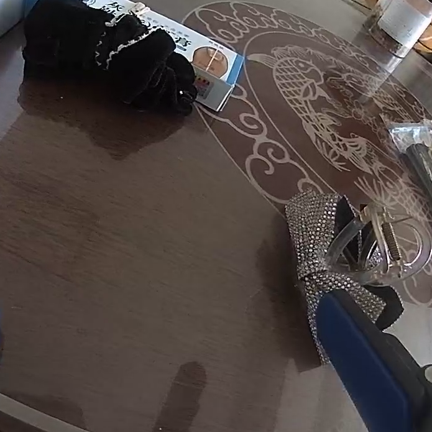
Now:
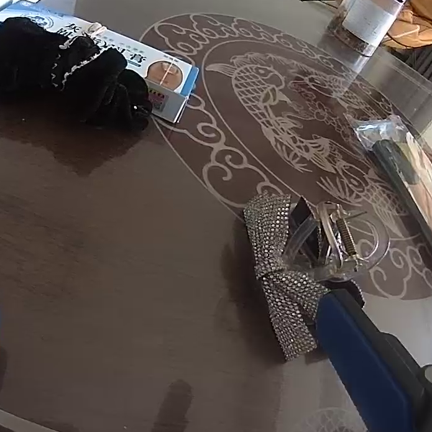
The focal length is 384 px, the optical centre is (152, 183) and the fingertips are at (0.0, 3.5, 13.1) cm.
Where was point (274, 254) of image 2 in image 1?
[318, 254]
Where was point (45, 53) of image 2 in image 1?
[91, 29]
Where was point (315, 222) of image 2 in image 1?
[361, 225]
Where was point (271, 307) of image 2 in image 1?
[311, 309]
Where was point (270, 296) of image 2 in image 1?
[311, 297]
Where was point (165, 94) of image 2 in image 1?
[211, 81]
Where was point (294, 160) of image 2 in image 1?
[333, 157]
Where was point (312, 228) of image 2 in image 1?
[356, 231]
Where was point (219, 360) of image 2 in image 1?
[255, 360]
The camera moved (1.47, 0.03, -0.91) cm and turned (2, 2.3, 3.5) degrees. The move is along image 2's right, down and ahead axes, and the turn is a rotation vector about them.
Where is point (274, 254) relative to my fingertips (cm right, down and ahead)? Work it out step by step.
Same point in image 1: (318, 254)
Lens distortion: too large to triangulate
Estimated depth ≈ 18.7 cm
Right of the camera ≈ 6.2 cm
Down from the camera ≈ 3.6 cm
Offset = (right, down, depth) − fingertips = (6.2, 3.6, 18.7) − (0.0, 3.5, 13.1) = (6.2, 0.1, 5.6) cm
Between the fingers? no
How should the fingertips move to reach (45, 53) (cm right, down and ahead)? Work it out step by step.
Same point in image 1: (91, 29)
Lens distortion: too large to triangulate
Estimated depth ≈ 21.1 cm
Right of the camera ≈ -6.3 cm
Down from the camera ≈ -7.7 cm
Offset = (right, down, depth) − fingertips = (-6.3, -7.7, 21.1) − (0.0, 3.5, 13.1) = (-6.3, -11.2, 8.0) cm
Between the fingers? no
